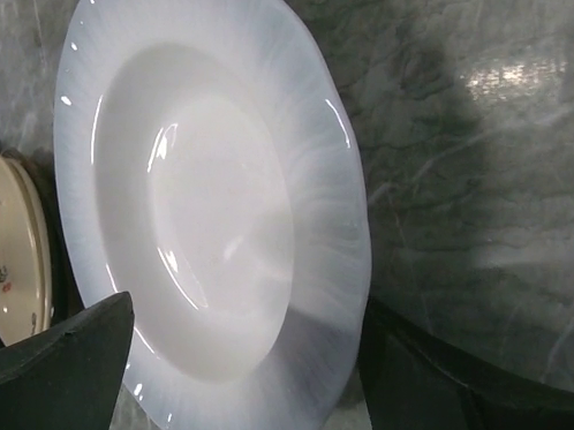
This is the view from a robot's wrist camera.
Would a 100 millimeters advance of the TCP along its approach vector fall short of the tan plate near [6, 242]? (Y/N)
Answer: Y
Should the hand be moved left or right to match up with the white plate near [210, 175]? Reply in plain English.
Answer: Relative to my fingers, the white plate near [210, 175] is on my left.
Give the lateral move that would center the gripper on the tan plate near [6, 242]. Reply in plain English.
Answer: Measured left/right from the fingertips, the tan plate near [6, 242] sits 20.1 centimeters left.
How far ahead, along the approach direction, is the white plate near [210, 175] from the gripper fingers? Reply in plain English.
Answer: Along the gripper's pointing direction, the white plate near [210, 175] lies ahead of the fingertips by 5.6 centimeters.
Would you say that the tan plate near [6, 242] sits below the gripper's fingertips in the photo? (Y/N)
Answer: N.
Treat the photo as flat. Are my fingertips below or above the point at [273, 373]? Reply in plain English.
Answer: In the photo, the fingertips are above the point at [273, 373].
